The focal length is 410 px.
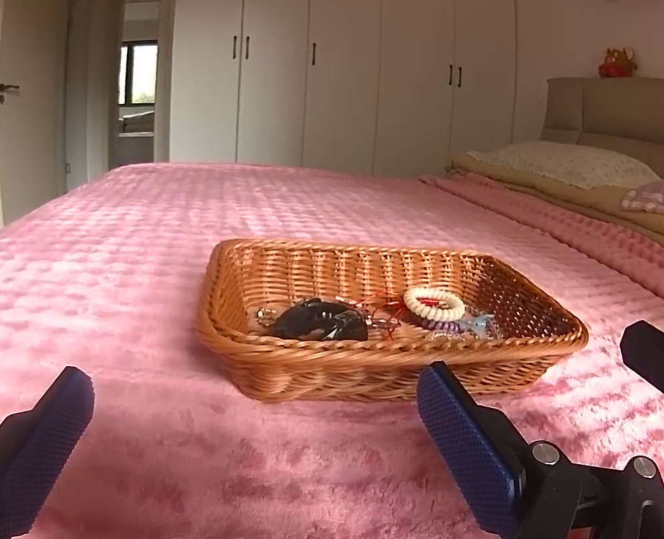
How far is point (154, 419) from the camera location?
0.22 m

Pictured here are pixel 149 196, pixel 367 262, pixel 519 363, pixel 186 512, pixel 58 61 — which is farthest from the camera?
pixel 58 61

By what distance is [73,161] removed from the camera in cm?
326.9

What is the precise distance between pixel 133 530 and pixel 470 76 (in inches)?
102.55

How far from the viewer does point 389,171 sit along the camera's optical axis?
229.3cm

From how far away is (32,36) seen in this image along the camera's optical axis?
1659 mm

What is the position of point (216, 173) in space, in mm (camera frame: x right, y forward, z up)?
(-349, 1187, 296)

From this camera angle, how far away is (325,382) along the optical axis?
0.25m

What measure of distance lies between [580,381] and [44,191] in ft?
9.75

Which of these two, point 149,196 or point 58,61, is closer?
point 149,196

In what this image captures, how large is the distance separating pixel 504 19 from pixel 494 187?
159.8 centimetres

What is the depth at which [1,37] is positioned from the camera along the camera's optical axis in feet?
4.39

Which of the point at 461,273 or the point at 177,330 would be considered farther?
the point at 461,273

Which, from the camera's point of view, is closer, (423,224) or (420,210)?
(423,224)

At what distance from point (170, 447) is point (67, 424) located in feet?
0.46

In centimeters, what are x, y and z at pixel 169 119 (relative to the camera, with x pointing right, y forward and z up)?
(-84.6, 194.5, 80.7)

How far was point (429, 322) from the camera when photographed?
339 mm

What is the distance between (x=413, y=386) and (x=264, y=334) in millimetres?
126

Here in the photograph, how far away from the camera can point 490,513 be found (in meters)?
0.07

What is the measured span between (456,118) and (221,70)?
1383mm

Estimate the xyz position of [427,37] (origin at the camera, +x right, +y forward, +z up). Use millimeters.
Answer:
(609, 2061, 1325)

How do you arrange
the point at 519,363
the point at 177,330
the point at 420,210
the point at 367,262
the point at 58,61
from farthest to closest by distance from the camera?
the point at 58,61, the point at 420,210, the point at 367,262, the point at 177,330, the point at 519,363

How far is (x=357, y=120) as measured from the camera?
2152 mm
